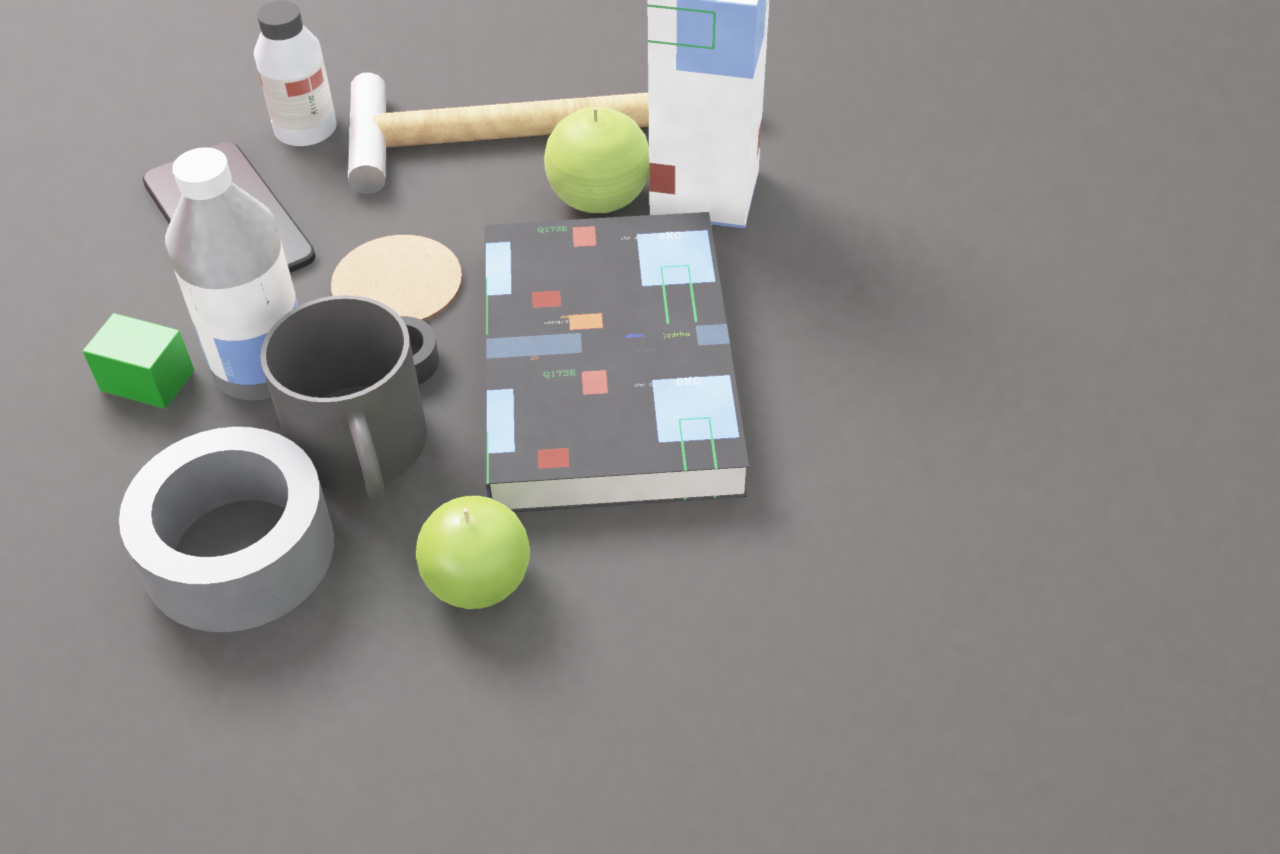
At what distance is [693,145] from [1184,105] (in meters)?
0.407

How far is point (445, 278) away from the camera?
0.982 metres

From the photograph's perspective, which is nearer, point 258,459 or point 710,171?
point 258,459

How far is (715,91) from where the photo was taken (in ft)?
3.058

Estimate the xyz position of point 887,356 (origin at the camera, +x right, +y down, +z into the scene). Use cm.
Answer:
(16.1, -4.6, 93.5)

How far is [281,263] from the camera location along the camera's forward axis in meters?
0.866

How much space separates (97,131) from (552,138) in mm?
369

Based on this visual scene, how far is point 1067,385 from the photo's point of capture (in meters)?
0.916

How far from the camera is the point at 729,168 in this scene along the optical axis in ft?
3.208

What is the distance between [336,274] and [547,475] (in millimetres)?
253

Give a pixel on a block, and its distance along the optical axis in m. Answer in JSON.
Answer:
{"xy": [139, 360], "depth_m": 0.889}

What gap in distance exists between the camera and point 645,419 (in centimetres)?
86.3

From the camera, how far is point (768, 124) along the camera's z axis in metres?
1.093

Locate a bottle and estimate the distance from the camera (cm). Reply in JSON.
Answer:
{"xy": [293, 76], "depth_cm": 103.7}

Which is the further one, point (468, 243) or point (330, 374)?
point (468, 243)

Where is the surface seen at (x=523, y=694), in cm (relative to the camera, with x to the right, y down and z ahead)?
(-6.3, 14.5, 77.6)

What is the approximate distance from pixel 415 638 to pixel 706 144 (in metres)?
0.389

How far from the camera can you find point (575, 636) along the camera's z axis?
800mm

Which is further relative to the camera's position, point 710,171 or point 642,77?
point 642,77
